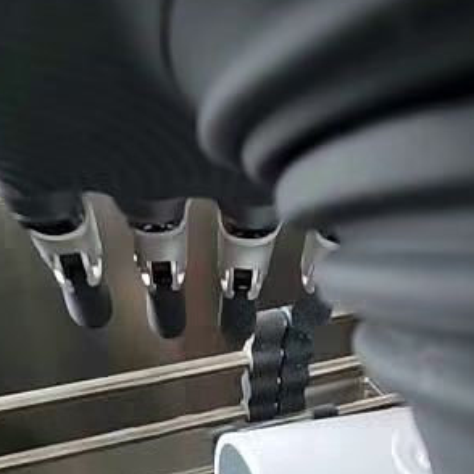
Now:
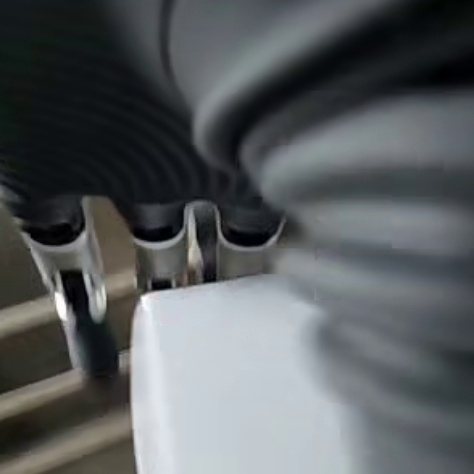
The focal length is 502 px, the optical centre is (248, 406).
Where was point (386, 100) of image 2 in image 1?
on the gripper
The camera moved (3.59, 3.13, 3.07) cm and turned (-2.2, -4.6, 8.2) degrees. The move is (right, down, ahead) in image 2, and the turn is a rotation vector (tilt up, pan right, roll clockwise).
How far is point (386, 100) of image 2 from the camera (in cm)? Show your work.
In image 1: it moves with the camera, so can't triangulate
Depth by eye ≈ 5.1 cm
